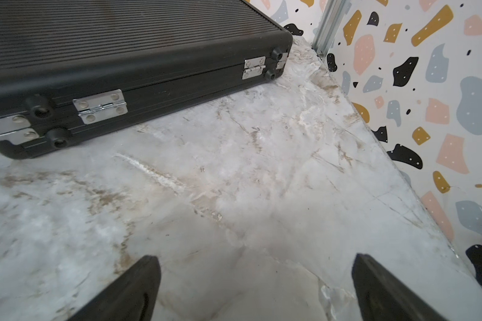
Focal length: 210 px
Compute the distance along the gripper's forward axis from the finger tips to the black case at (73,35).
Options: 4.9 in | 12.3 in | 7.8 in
4.9 in
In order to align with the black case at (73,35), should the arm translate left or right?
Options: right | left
left
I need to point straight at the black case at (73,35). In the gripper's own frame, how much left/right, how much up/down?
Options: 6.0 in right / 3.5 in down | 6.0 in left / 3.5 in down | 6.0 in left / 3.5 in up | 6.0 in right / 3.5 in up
6.0 in left / 3.5 in up
